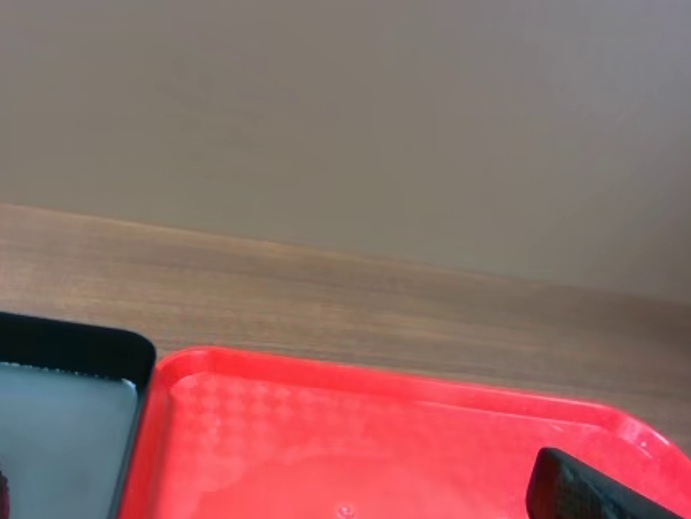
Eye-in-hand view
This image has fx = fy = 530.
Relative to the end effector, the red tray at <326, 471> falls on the right.
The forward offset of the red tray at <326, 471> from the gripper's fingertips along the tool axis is 0.17 meters.
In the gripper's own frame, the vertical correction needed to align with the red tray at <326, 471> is 0.17 meters down.
